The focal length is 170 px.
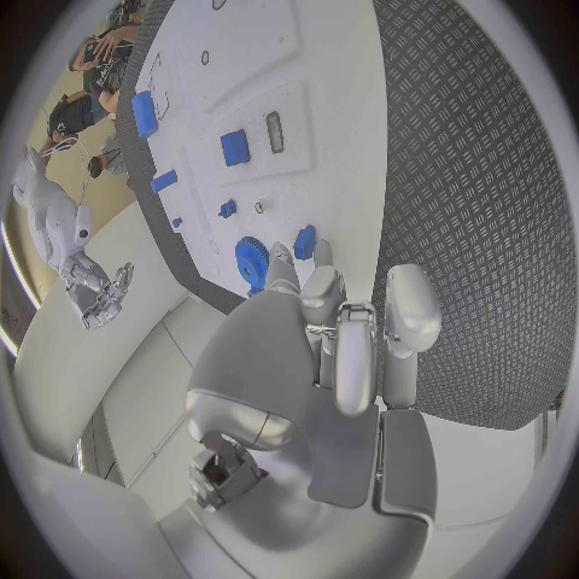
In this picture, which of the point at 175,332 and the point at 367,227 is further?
the point at 175,332

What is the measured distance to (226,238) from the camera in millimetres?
212

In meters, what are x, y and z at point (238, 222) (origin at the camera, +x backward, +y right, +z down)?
(-0.180, -0.063, -0.064)

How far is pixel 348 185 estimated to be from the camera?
100 mm

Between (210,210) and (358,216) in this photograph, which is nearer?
(358,216)

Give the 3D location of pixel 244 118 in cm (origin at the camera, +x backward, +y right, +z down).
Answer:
(-9.9, -3.8, -11.0)

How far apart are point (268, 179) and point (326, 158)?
52 millimetres

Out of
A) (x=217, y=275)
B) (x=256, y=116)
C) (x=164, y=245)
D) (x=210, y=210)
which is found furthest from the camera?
(x=164, y=245)

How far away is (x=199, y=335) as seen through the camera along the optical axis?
1.183 metres

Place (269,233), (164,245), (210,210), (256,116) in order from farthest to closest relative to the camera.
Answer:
(164,245), (210,210), (269,233), (256,116)

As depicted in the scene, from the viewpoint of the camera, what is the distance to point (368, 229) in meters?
0.111

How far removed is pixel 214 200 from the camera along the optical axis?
0.179 meters

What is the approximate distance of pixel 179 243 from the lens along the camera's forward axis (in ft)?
1.168

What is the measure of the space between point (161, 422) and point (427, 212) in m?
1.329

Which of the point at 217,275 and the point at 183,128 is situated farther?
the point at 217,275

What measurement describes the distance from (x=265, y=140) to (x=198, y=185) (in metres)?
0.132

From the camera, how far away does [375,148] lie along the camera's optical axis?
0.253ft

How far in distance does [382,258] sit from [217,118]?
178mm

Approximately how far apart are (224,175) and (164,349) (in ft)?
4.828

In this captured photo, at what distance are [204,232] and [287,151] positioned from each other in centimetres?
19.0

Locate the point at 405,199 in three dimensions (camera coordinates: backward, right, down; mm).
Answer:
(-88, 77, -49)

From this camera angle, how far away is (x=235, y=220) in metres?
0.180

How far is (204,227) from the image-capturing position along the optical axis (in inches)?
8.69
